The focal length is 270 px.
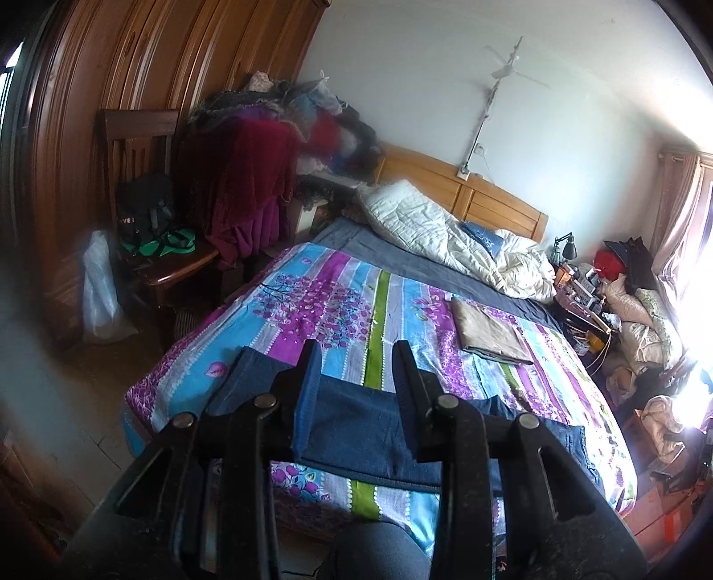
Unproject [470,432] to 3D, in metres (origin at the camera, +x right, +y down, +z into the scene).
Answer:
(0.034, 0.042, 0.063)

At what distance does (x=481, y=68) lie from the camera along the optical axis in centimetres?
122.9

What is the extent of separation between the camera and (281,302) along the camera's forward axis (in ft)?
2.17

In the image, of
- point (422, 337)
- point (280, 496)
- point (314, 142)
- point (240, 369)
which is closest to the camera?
point (280, 496)

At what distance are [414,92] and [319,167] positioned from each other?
2.822 ft

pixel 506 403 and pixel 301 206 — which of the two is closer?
pixel 506 403

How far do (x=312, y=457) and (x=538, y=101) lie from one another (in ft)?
7.31

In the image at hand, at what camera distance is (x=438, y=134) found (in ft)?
4.97

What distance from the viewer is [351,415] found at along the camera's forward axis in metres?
0.43

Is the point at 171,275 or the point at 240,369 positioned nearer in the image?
the point at 240,369

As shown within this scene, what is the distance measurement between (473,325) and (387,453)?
557mm

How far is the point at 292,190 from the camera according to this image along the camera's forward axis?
3.745ft

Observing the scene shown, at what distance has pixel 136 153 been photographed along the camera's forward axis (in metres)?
0.69

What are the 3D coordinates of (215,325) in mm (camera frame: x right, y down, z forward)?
(-281, 86, 515)

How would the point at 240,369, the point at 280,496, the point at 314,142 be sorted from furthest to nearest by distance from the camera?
1. the point at 314,142
2. the point at 240,369
3. the point at 280,496

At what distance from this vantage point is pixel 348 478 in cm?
32.5

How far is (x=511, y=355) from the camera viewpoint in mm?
705

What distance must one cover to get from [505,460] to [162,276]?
88.4 centimetres

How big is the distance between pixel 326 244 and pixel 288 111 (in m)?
0.65

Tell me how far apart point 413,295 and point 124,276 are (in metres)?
1.05

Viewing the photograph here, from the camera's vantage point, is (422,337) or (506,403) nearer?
(506,403)

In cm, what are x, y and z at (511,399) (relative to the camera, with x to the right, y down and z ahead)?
(41.3, 29.4, 56.0)

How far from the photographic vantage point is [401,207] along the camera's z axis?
1354 millimetres
